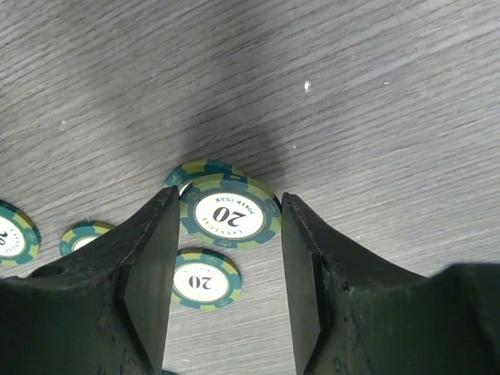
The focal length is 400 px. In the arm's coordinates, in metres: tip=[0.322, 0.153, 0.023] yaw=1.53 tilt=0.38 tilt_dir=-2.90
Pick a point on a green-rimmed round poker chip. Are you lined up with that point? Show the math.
Green-rimmed round poker chip: pixel (228, 205)
Going straight down, the gripper lands at: (230, 198)
Gap right in the picture ≈ -0.001 m
Gap up in the picture ≈ -0.003 m
Picture right, in the arm's axes = (cos(yaw), sin(yaw)) = (cos(1.53), sin(1.53)) = (0.041, 0.999)
Picture up, in the arm's axes = (-sin(yaw), cos(yaw)) = (-0.999, 0.041)
Move = gap right × picture right + gap up × picture up = -0.001 × (0.041, 0.999) + (-0.003) × (-0.999, 0.041) = (0.003, -0.001) m
Goal = tip + move = (0.322, 0.153) + (0.003, -0.001) = (0.325, 0.152) m
Distance to move = √(0.003² + (-0.001)²) = 0.003 m
Lined up (within 0.02 m)? 0.003 < 0.02, so yes
